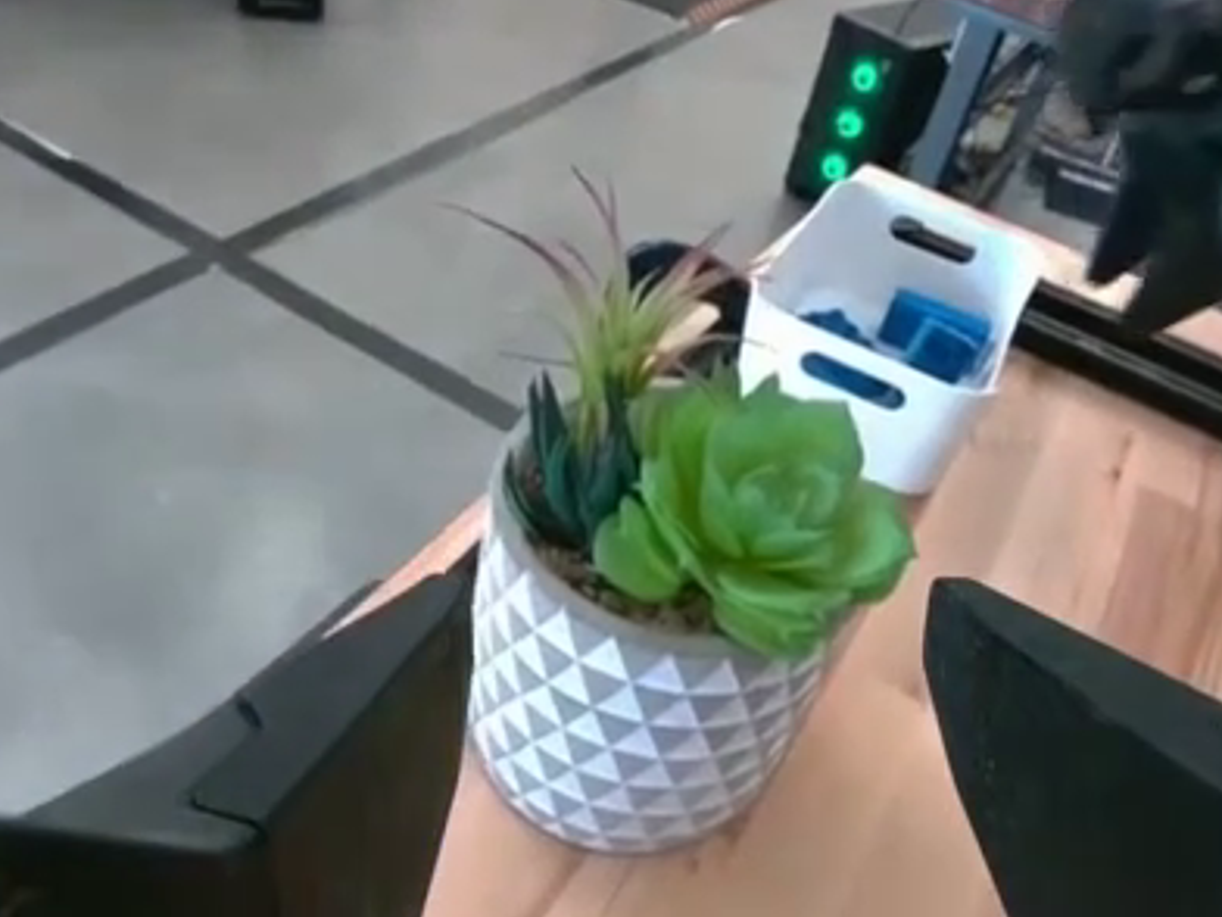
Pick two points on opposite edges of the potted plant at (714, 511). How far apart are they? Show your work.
True size ~ 12.8 cm
Opposite edges: (489, 510), (900, 513)
Size in pixels = sqrt((900 - 489)**2 + (513 - 510)**2) = 411 px
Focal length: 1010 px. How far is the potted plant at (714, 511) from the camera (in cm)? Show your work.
Distance = focal length * true size / size in pixels = 1010 * 12.8 / 411 = 31.5 cm
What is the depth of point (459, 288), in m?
2.218
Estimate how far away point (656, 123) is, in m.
3.037
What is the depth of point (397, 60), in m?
3.078
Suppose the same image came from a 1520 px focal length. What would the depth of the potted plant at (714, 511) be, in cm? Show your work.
Distance = focal length * true size / size in pixels = 1520 * 12.8 / 411 = 47.3 cm
